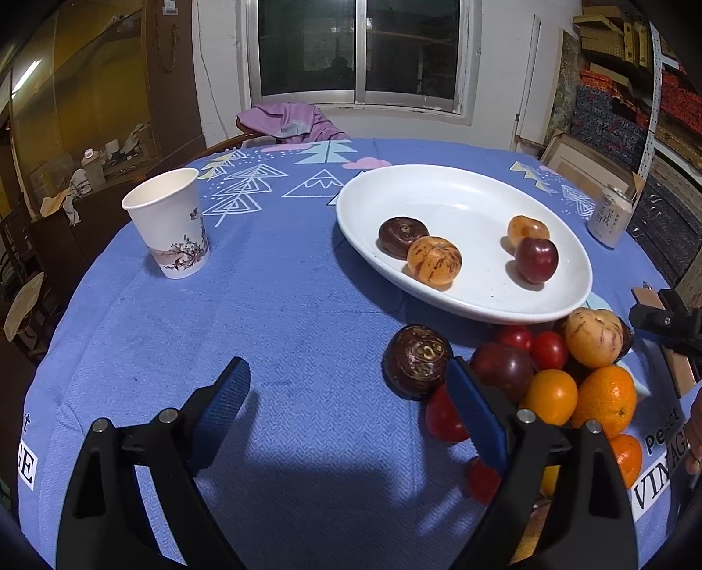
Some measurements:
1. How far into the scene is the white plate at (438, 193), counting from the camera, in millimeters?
That's 301 millimeters.
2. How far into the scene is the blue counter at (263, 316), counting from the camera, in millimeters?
That's 184 millimeters.
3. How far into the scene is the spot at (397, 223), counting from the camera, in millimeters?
That's 214 millimeters.
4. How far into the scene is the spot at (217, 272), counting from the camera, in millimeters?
That's 217 millimeters.
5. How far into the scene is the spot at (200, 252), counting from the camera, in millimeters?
That's 215 millimeters.
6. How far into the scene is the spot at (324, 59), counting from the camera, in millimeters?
That's 997 millimeters.
